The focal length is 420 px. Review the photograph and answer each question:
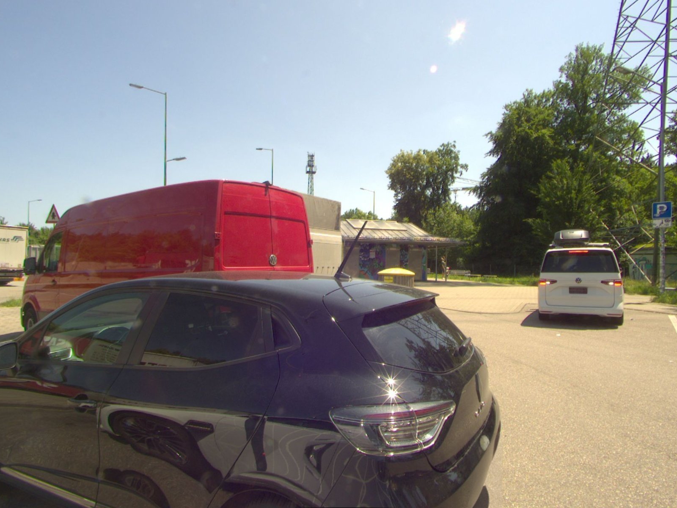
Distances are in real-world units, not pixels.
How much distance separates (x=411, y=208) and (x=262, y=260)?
212ft

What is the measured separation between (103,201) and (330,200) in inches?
174

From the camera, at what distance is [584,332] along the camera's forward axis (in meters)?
9.03

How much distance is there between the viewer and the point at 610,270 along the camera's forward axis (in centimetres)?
957

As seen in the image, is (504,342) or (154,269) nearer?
(154,269)

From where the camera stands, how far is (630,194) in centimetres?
5508

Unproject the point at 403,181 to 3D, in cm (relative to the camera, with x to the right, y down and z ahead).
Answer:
(971, -1042, 6239)

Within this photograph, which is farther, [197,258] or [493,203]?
[493,203]

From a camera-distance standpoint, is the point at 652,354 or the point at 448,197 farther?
the point at 448,197

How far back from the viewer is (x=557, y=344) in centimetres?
764

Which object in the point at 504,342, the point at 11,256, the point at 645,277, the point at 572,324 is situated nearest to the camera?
the point at 504,342

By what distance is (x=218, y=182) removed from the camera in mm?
5040

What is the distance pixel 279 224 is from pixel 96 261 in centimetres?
316

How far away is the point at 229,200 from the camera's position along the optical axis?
5083mm

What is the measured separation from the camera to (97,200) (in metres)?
6.82

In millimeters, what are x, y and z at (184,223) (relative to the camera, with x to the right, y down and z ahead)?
(-1948, -367, 5264)

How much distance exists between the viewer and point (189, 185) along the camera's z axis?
17.5ft

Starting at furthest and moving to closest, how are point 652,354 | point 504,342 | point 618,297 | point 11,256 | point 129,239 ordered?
point 11,256 > point 618,297 > point 504,342 > point 652,354 > point 129,239

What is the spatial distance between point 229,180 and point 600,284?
8.86m

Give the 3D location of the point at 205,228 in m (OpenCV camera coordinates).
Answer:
(-1.61, -0.30, 5.01)

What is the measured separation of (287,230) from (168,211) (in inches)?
62.2

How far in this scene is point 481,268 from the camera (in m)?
58.9

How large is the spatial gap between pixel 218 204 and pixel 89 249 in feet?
10.3
